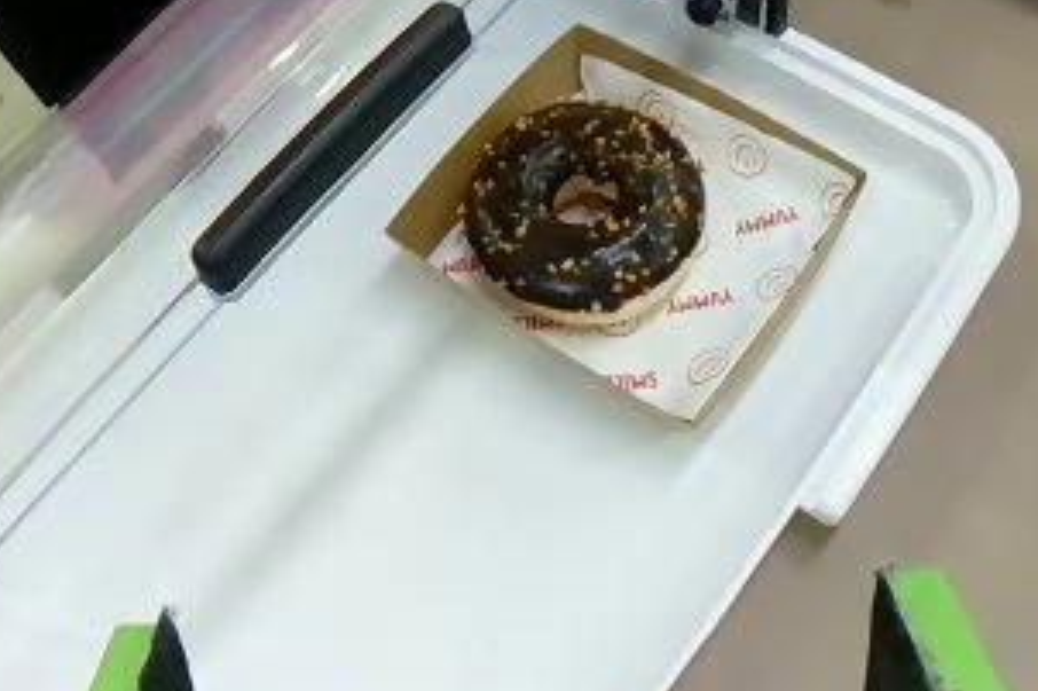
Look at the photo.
Tell me the width of the chocolate donut located at (592,159) in the real world. Answer in centimeters. Return JSON. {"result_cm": 9.1}
